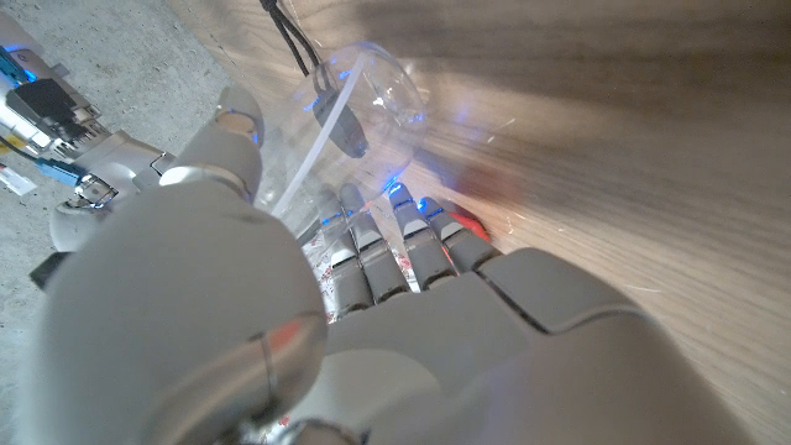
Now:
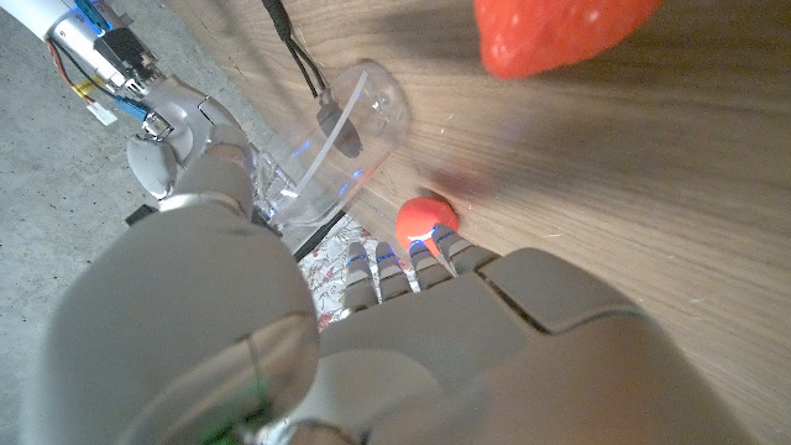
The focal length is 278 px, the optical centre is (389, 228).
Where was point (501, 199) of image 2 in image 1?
[565, 231]
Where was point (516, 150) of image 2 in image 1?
[620, 178]
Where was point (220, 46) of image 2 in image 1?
[200, 21]
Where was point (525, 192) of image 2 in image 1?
[615, 231]
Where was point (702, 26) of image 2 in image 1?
out of view
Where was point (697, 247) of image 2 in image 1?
out of view
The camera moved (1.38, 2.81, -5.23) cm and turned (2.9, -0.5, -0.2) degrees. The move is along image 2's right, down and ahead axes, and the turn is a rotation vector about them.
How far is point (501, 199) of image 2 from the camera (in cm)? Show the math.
In image 1: (565, 231)
Lens distortion: small
With the camera's turn undone = (565, 231) rotated by (-2.9, 0.5, 0.2) degrees = (569, 246)
Shift in x = 569 - 501 = 68 px
Pixels from centre = 569 - 389 = 180 px
Depth = (focal length * move right - pixels from centre * move ahead) / shift = (278 * 1.38 - 180 * (-5.23)) / 68 = (383.64 - (-941.4)) / 68 = 1325.04 / 68 = 19.5 cm
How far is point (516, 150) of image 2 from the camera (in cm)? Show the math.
In image 1: (620, 178)
Lens distortion: small
With the camera's turn undone = (620, 178) rotated by (-2.9, 0.5, 0.2) degrees = (622, 193)
Shift in x = 622 - 516 = 106 px
Pixels from centre = 622 - 389 = 233 px
Depth = (focal length * move right - pixels from centre * move ahead) / shift = (278 * 1.38 - 233 * (-5.23)) / 106 = (383.64 - (-1218.59)) / 106 = 1602.23 / 106 = 15.1 cm
